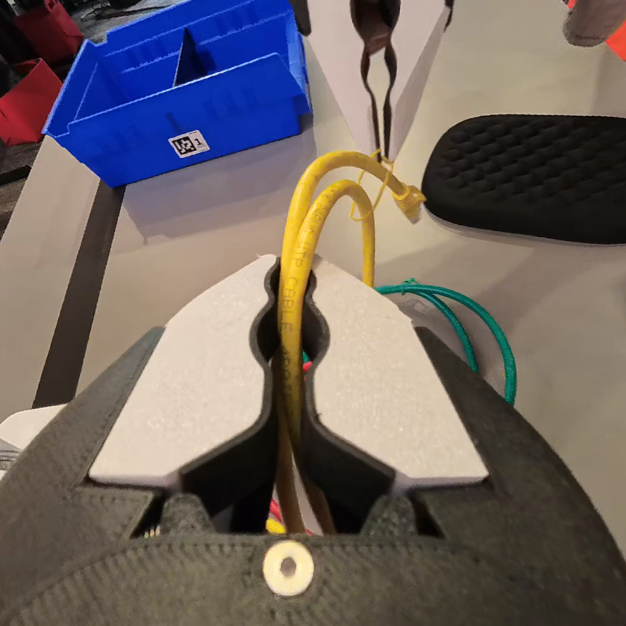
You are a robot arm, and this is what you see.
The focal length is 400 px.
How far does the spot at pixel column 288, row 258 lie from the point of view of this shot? 11.6 centimetres.
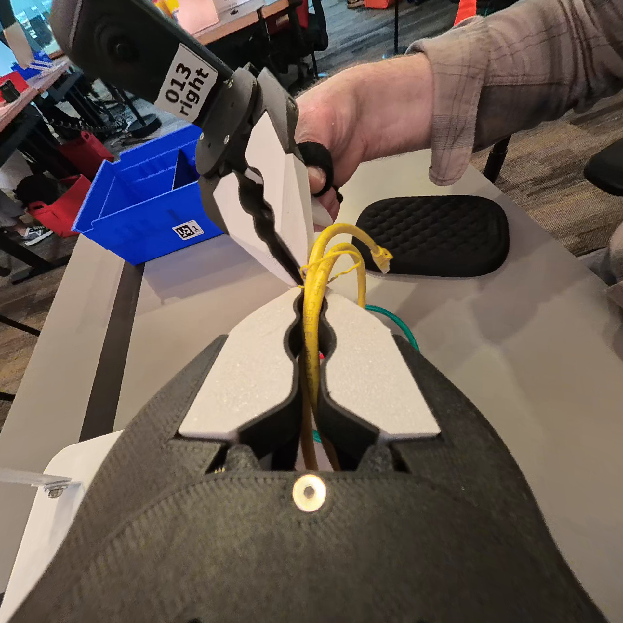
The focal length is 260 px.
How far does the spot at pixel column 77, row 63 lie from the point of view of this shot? 13.4 centimetres.
